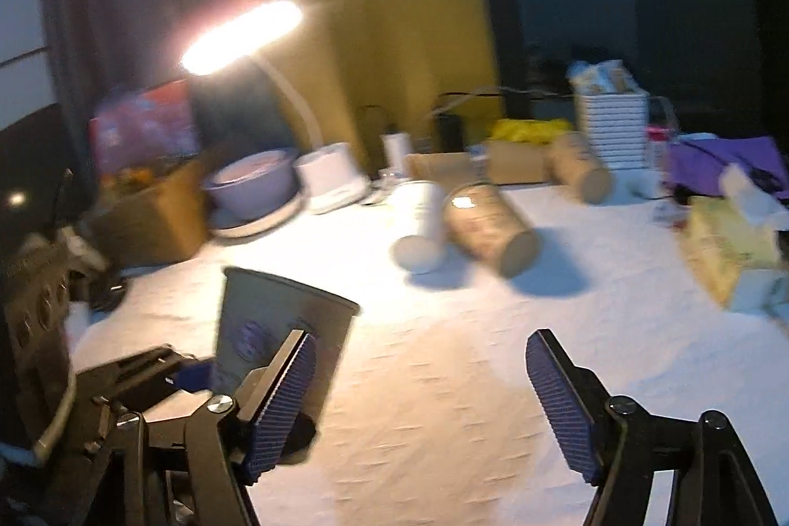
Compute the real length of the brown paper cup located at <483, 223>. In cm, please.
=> 10.3 centimetres
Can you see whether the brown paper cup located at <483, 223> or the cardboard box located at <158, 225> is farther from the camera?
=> the cardboard box
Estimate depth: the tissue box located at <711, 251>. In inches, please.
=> 9.1 inches
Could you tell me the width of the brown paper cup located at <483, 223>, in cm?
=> 5.9 centimetres
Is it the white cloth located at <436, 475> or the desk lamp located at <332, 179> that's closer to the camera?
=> the white cloth
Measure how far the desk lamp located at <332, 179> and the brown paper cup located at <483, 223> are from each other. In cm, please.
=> 32.4 centimetres
